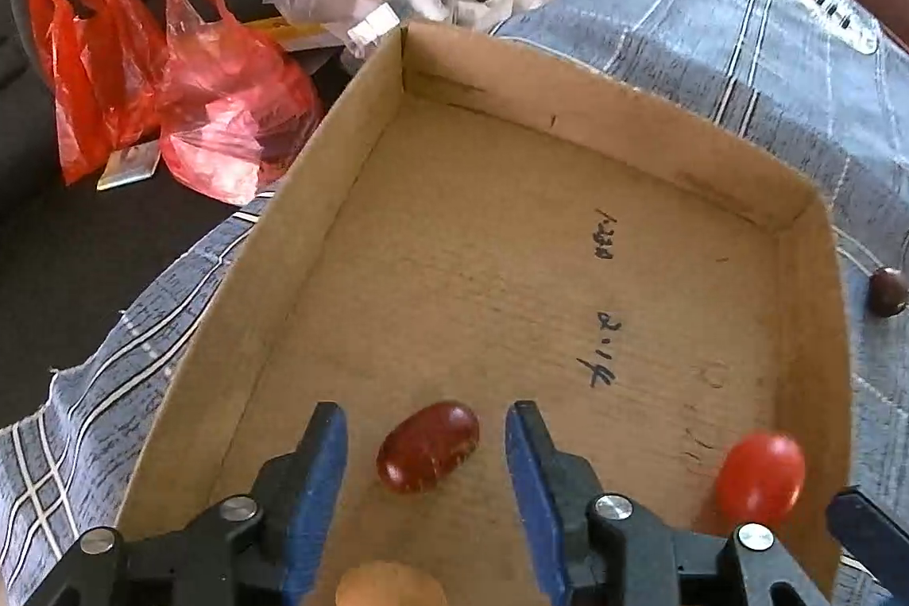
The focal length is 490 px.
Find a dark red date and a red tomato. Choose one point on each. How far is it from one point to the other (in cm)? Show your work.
Dark red date: pixel (429, 446), depth ≈ 12.6 cm
Red tomato: pixel (764, 468), depth ≈ 12.4 cm
Gap in the image plane ≈ 11.1 cm
Depth gap = 12.6 − 12.4 = 0.2 cm
Straight-line distance = √(gap in the image plane² + depth gap²) = √(11.1² + 0.2²) = 11.1 cm
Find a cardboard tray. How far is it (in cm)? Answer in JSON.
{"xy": [419, 264], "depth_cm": 16.8}
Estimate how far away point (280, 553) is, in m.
0.070
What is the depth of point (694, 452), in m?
0.144
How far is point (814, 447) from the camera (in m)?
0.131
